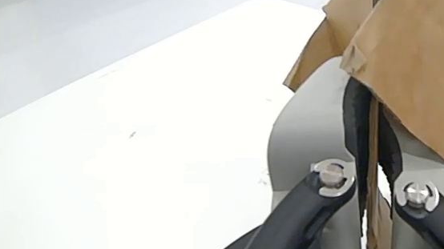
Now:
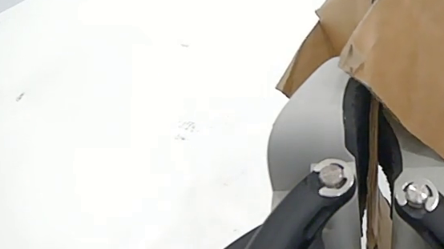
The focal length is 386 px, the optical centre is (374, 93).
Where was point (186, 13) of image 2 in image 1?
[269, 70]
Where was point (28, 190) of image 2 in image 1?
[134, 217]
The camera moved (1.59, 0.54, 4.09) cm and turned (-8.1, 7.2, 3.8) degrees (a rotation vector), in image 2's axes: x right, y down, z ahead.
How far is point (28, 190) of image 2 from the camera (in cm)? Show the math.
Same point in image 1: (134, 217)
Lens distortion: too large to triangulate
Estimated depth ≈ 28.3 cm
